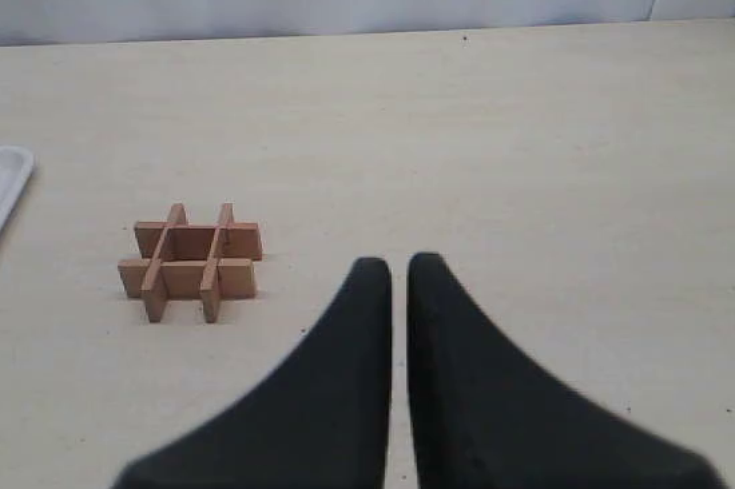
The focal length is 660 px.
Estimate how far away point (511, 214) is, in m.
0.443
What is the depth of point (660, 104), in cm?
56.0
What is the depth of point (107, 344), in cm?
35.8
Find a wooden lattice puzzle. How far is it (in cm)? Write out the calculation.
Position in the image: (191, 262)
Opposite edges: (119, 262), (251, 262)
Apparent size = 251 - 119 = 132 px
Actual size ≈ 7.5 cm
Distance from the camera = focal length × actual size / apparent size = 660 × 7.5 / 132 = 37.5 cm
